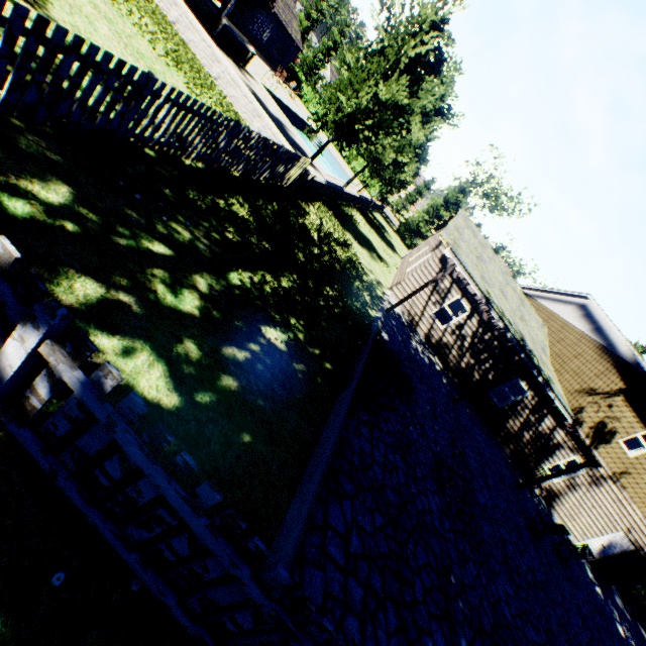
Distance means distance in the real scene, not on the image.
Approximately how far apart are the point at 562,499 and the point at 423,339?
11.2m

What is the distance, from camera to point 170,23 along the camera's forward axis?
39.3ft

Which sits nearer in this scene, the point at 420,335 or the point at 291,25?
the point at 420,335

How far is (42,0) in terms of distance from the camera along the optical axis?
6074mm

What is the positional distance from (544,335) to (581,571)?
13218 mm

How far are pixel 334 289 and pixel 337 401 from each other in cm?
433

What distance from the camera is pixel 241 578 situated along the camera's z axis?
6.56 feet

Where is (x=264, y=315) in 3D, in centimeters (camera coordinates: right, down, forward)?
(-107, -14, 595)

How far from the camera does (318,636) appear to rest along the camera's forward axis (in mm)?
2025

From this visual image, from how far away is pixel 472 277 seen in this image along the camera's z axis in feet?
48.0

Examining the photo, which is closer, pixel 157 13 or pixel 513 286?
pixel 157 13

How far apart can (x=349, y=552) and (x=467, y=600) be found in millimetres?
3435

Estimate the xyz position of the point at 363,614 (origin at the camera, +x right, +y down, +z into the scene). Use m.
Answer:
(0.49, 3.52, 3.90)

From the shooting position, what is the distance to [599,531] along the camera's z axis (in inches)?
663

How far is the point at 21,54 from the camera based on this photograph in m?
3.46

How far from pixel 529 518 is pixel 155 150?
17.1 m

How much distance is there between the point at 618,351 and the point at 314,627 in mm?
21633

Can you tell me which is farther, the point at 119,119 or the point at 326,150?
the point at 326,150

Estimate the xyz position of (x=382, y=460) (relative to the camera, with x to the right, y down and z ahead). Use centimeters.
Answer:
(115, 268, 629)

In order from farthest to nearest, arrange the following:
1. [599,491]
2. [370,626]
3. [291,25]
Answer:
1. [291,25]
2. [599,491]
3. [370,626]

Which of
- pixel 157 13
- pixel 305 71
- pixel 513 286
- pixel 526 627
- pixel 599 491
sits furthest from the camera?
pixel 305 71

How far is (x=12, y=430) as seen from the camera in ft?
7.22

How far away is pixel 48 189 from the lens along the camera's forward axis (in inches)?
150
